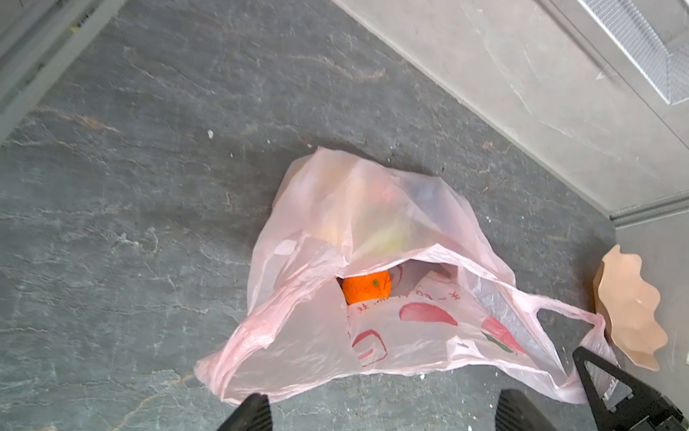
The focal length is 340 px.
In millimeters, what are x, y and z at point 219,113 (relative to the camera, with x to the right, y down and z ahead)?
(-158, -124, 473)

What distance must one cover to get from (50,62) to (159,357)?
12.52 inches

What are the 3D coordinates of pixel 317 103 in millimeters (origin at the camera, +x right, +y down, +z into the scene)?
(-37, -162, 543)

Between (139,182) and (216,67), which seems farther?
(216,67)

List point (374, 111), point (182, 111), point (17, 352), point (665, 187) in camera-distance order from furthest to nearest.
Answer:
point (665, 187) > point (374, 111) > point (182, 111) > point (17, 352)

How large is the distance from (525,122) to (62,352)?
826 mm

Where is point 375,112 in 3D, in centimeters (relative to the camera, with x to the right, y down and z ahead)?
(5.6, -16.4, 58.8)

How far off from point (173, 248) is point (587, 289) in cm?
82.3

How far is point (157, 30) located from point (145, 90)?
0.084 metres

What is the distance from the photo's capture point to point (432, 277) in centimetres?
43.8

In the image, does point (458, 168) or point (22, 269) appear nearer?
point (22, 269)

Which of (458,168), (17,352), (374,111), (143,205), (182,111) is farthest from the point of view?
(458,168)

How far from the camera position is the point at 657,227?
81.2cm

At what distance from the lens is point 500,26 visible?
58.0 cm

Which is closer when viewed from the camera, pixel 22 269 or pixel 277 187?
pixel 22 269

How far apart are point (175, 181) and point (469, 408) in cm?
50.7

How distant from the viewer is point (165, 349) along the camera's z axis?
0.380 metres

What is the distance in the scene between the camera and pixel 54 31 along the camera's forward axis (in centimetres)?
43.5

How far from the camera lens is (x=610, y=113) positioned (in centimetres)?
64.5

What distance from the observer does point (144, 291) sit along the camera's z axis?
0.387m

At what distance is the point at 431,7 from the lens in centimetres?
59.3

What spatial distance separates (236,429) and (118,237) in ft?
1.240

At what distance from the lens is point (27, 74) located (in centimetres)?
40.7
